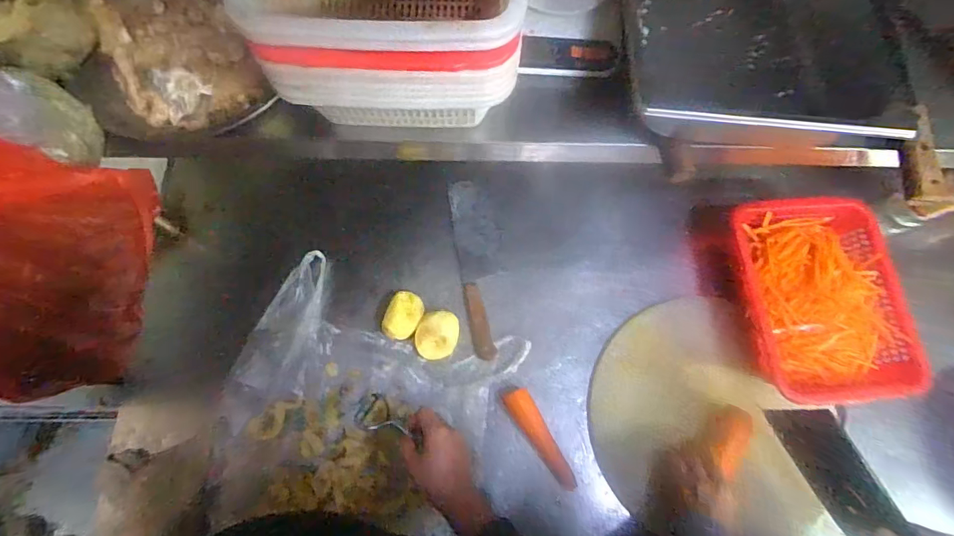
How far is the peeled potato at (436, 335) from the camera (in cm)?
72.3
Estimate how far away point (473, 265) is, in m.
0.754
